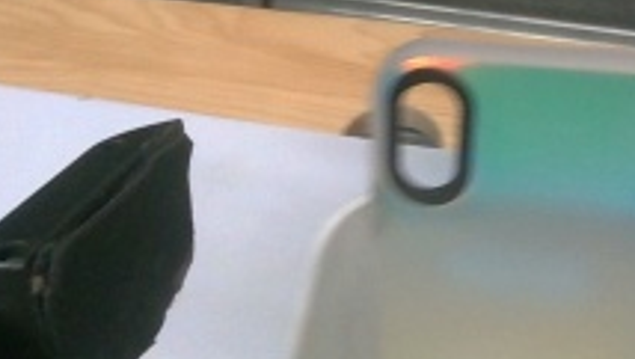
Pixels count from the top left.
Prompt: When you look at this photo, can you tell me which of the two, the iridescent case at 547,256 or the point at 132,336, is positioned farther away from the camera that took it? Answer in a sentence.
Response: Of the iridescent case at 547,256 and the point at 132,336, the one sitting further away is the iridescent case at 547,256.

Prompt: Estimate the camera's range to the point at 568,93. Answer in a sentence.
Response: Measured from the camera, the point at 568,93 is 127 mm away.

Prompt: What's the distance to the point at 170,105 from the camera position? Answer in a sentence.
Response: Along the camera's viewing axis, the point at 170,105 is 349 mm out.

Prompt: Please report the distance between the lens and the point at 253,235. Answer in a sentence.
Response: Measured from the camera, the point at 253,235 is 274 mm away.

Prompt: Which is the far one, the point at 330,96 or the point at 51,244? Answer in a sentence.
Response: Comparing the point at 51,244 and the point at 330,96, the more distant object is the point at 330,96.

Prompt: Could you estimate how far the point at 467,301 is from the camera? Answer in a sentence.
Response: The point at 467,301 appears at a camera distance of 160 mm.

